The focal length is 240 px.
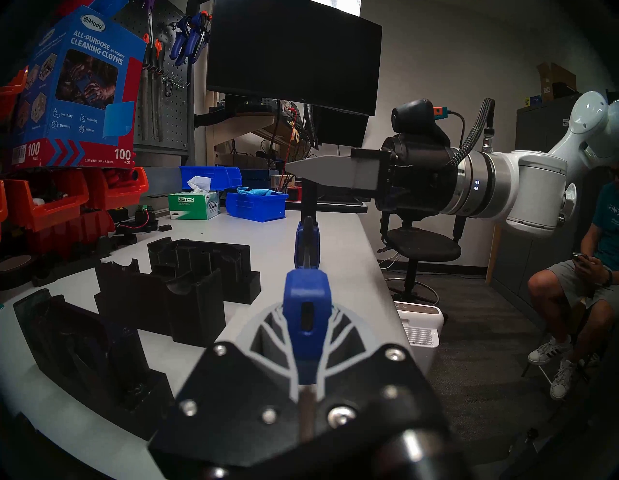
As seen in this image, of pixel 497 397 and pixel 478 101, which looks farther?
pixel 478 101

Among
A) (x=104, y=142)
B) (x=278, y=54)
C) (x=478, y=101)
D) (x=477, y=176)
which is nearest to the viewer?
(x=477, y=176)

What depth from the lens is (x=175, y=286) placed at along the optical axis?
0.580 ft

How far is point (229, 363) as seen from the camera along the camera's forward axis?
0.224ft

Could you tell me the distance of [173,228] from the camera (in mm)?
579

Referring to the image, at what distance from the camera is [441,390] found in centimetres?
109.8

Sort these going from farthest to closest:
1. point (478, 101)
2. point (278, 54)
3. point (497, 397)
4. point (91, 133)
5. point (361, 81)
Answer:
point (478, 101) → point (497, 397) → point (361, 81) → point (278, 54) → point (91, 133)

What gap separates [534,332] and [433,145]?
2190mm

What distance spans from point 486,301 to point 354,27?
7.706ft

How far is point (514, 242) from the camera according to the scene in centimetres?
195.0

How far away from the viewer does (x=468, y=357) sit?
131.6 centimetres

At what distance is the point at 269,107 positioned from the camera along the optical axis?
998 millimetres

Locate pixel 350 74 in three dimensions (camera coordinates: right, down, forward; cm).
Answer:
(15.1, -59.5, 77.7)

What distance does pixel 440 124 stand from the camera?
2293 mm

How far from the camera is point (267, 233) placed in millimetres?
558

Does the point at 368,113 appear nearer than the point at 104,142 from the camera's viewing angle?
No

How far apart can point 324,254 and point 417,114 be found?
10.67 inches

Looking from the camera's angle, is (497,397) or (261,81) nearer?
(261,81)

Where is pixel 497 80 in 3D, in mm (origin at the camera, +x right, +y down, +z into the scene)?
(2063, -1763, 2063)

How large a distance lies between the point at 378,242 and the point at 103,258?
8.610 ft

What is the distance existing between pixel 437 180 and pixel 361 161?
0.277 feet

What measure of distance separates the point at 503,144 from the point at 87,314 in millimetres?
3314

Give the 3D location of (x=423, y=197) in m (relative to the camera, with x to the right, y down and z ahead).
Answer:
(0.113, -0.043, 0.224)
